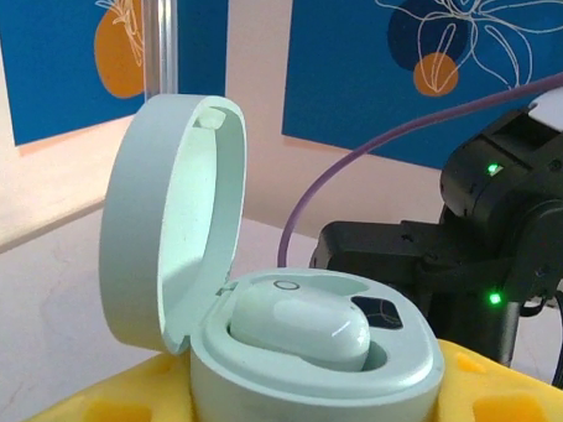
The camera sees the pale green charging case seen at [309, 404] at a depth of 2.3 inches.
A string stretched from the pale green charging case seen at [309, 404] to the small dark socket seen at [378, 313] would measure 1.2 inches.
From the lens, the small dark socket seen at [378, 313] is about 3.3 inches away.
Between the surface at [458, 387] and the surface at [37, 209], the distance is 29.5 inches.
Straight-line distance, the surface at [133, 92] to the surface at [322, 416]: 33.1 inches.
The surface at [104, 364] and the surface at [380, 173] are 18.3 inches apart.
